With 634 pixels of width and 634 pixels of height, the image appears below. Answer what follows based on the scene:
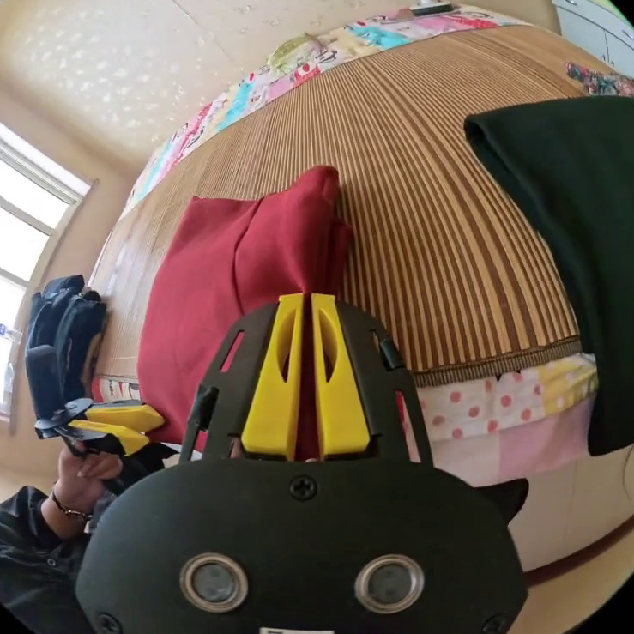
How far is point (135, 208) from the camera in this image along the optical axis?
1.029 m

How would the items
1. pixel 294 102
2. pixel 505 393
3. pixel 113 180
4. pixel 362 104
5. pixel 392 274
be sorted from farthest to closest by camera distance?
pixel 113 180
pixel 294 102
pixel 362 104
pixel 392 274
pixel 505 393

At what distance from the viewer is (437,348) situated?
0.682 feet

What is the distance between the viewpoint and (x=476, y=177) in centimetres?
24.1

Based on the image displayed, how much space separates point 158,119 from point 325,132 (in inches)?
78.58

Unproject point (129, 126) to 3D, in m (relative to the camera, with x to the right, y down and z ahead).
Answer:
(-1.608, -1.646, 1.252)

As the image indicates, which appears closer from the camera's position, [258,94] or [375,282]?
[375,282]

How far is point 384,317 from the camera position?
0.240 m

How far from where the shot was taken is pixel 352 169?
1.106ft

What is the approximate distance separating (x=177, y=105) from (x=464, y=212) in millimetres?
2191

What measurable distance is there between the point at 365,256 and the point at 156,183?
1338mm

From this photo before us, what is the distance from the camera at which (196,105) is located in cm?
124.3

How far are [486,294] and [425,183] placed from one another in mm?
172

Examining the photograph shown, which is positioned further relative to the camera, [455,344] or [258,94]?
[258,94]

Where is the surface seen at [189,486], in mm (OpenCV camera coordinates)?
(-29, 40, 43)

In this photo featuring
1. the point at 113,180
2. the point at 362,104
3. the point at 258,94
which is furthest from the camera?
the point at 113,180

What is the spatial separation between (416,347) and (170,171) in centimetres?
134.6

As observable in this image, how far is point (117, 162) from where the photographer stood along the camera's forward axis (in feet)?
5.064

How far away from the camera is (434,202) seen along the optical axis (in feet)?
0.848

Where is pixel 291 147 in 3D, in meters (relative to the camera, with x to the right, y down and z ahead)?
(-0.054, -0.385, 0.459)

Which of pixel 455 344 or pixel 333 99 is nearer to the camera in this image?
pixel 455 344

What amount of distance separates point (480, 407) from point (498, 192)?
0.247 metres

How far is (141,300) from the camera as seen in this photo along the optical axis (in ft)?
1.771
